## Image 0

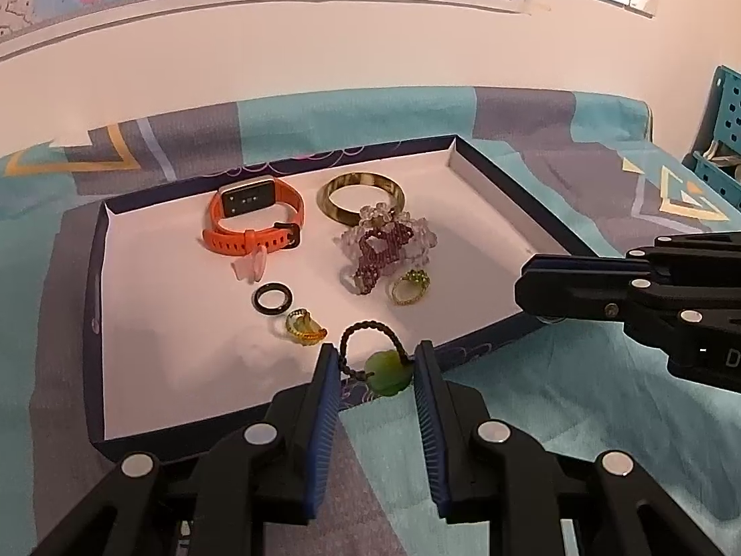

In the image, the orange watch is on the left.
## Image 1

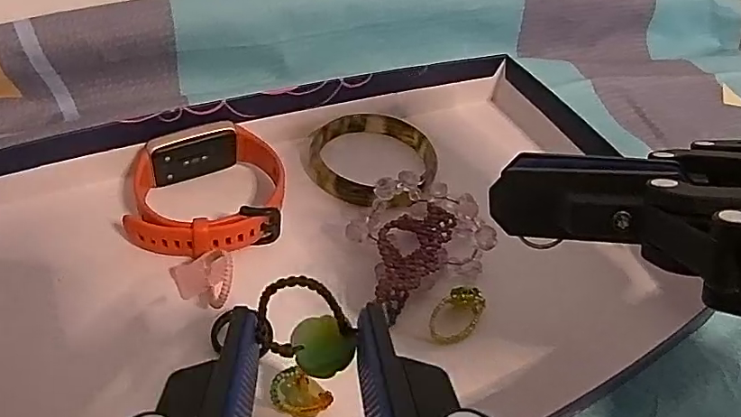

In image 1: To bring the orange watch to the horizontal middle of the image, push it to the right.
